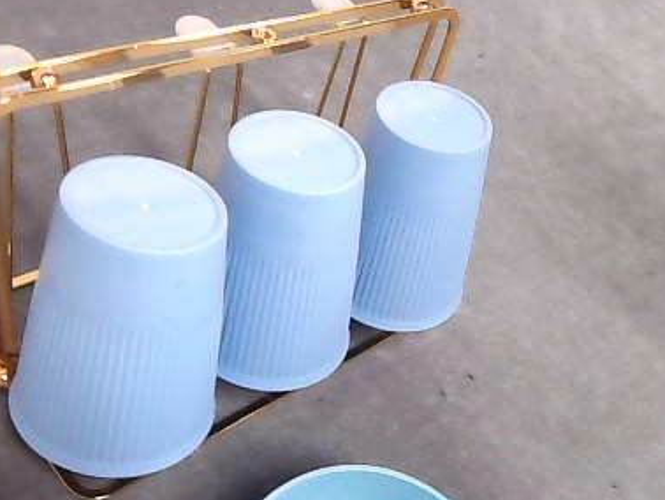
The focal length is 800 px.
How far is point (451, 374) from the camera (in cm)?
48.0
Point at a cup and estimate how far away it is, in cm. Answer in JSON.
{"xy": [113, 393], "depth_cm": 30.1}
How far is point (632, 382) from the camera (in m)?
0.525
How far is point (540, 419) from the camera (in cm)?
48.1
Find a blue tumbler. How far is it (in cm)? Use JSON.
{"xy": [426, 141], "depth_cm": 36.2}
